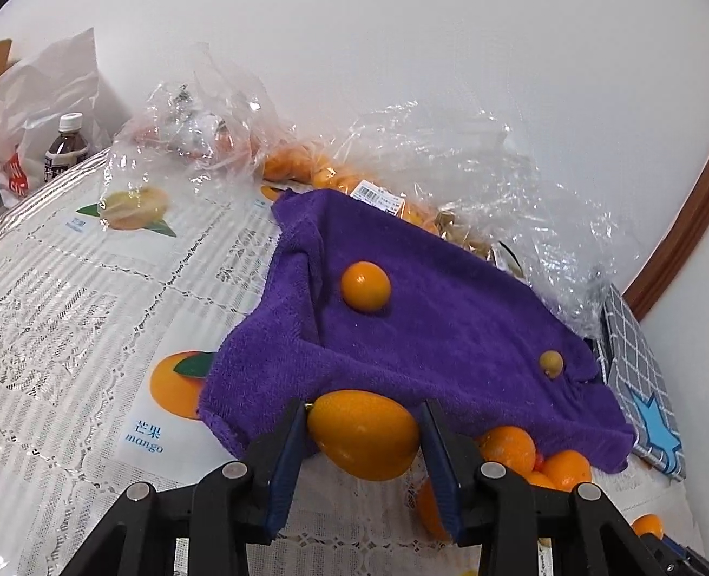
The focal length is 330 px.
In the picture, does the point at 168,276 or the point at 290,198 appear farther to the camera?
the point at 290,198

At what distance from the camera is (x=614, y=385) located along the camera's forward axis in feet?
1.060

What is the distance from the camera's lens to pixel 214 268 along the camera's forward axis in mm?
208

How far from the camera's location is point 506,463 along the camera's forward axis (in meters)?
0.141

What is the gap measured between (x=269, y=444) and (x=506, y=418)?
0.453ft

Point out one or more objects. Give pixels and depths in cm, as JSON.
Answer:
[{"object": "oval orange kumquat", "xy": [364, 433], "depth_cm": 9.9}]

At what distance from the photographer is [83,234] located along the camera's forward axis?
0.569ft

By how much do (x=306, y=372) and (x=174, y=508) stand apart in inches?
3.14

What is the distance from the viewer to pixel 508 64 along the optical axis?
373mm

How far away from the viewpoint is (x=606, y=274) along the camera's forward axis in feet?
1.145

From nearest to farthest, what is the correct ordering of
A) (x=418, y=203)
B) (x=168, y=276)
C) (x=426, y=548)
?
(x=426, y=548), (x=168, y=276), (x=418, y=203)

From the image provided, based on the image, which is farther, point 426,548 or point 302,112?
point 302,112

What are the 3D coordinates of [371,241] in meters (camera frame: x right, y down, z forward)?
(0.015, -0.043, 0.311)

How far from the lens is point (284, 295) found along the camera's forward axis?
0.167 metres

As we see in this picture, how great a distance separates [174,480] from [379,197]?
13.67 inches

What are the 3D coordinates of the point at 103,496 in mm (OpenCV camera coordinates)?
(-96, 74, 79)

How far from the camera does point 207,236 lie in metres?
0.232

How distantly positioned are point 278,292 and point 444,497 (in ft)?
0.422
